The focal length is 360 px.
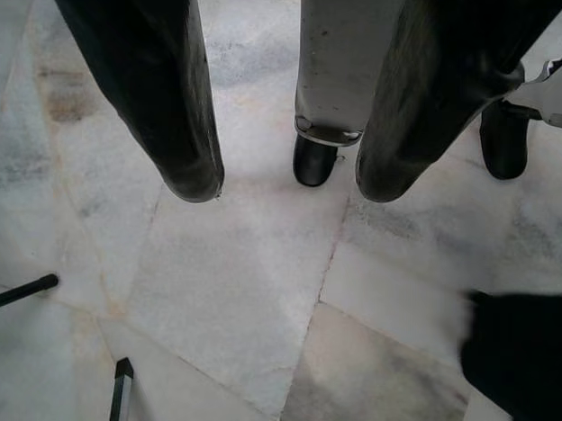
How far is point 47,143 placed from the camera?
64.5cm

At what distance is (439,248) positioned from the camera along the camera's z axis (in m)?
0.591

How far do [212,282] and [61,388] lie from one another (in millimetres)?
333

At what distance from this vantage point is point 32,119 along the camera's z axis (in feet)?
2.127

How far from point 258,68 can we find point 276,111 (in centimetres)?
8.0

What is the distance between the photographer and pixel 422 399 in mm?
592

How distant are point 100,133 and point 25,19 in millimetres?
253

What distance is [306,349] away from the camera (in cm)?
60.3

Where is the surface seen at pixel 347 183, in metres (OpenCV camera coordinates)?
(0.111, -0.044, 0.599)

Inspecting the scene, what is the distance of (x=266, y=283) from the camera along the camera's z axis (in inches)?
23.97

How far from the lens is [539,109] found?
468mm

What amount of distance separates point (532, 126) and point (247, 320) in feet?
1.881

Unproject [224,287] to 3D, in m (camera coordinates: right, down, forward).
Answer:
(-0.096, 0.132, 0.614)

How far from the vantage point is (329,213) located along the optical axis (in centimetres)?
60.1

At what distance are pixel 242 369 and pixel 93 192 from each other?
407mm

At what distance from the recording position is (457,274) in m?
0.589

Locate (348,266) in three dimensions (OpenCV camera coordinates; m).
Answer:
(0.114, 0.094, 0.599)

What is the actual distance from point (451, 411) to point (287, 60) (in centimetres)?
65.1
